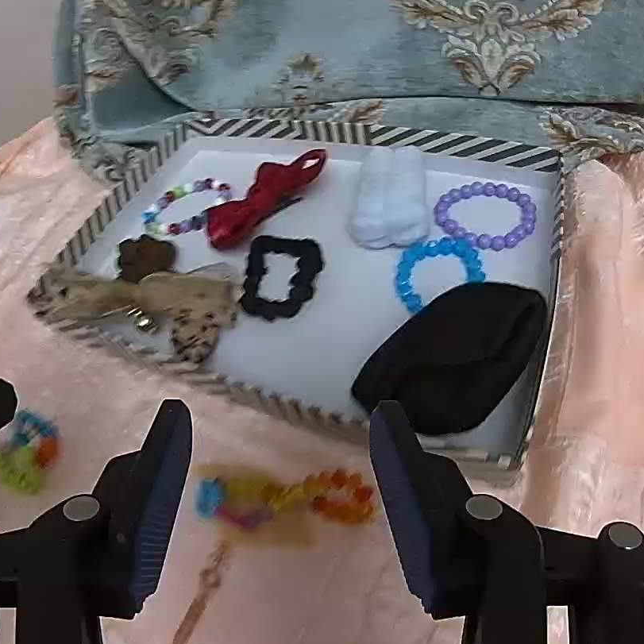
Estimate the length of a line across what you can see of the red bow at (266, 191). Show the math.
True size: about 10.5 cm
Edge pixels: (208, 240), (319, 149)
Size in the image = sqrt((319 - 208)^2 + (240 - 149)^2) = 144 px
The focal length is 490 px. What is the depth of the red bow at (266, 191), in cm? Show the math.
Distance = focal length * true size / size in the image = 490 * 10.5 / 144 = 35.7 cm
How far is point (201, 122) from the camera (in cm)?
43.0
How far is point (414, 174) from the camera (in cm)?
30.6
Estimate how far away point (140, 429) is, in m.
0.272
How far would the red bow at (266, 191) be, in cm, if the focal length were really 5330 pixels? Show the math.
Distance = focal length * true size / size in the image = 5330 * 10.5 / 144 = 388.6 cm
